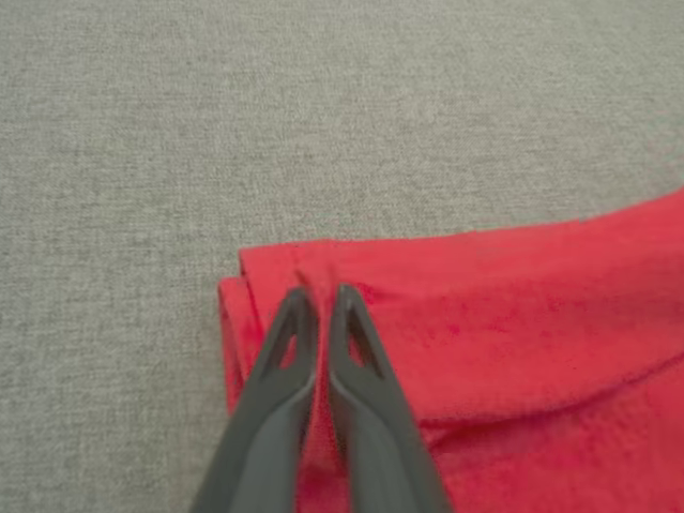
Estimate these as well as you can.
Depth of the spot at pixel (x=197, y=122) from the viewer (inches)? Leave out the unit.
6.9
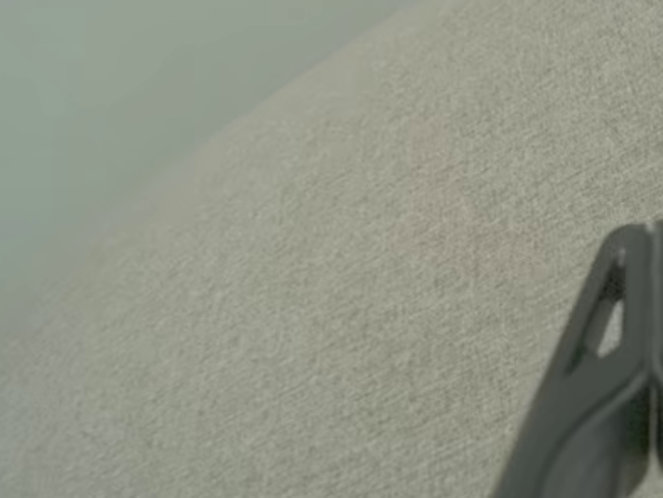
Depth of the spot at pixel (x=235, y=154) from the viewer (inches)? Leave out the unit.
18.1
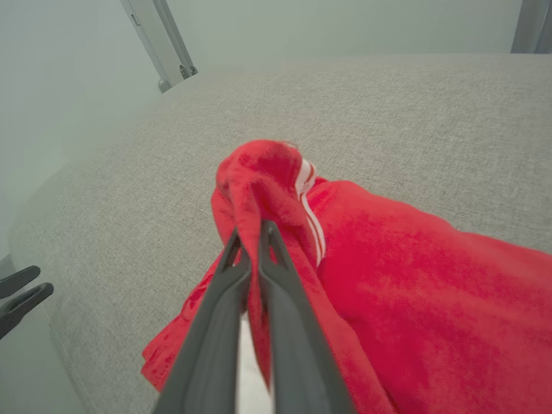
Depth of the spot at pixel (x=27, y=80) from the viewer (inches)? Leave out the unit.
26.9
